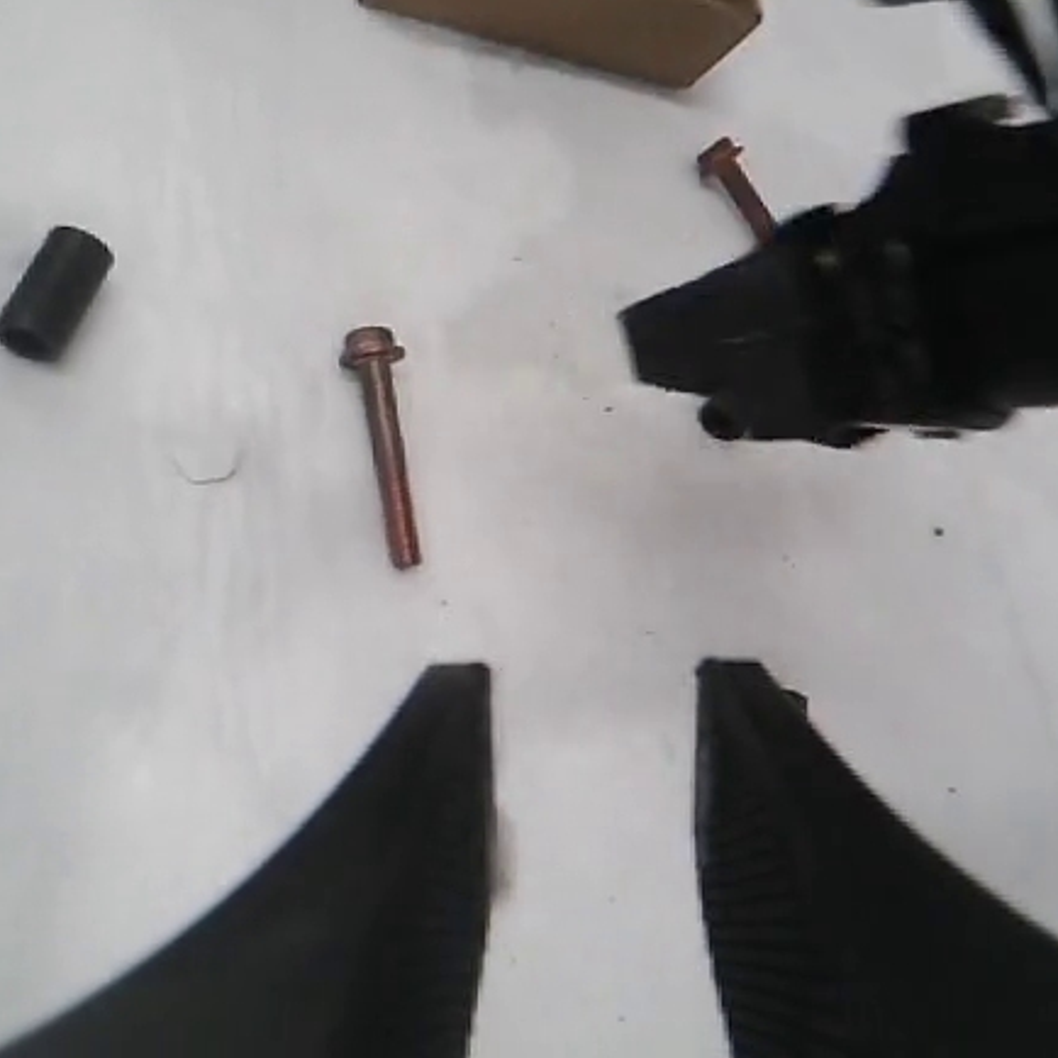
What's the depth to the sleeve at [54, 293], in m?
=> 0.326 meters.
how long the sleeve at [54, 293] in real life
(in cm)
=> 3.9 centimeters.
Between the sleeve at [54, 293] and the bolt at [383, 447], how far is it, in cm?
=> 10.0 centimeters.
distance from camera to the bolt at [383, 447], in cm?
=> 36.5 centimeters.
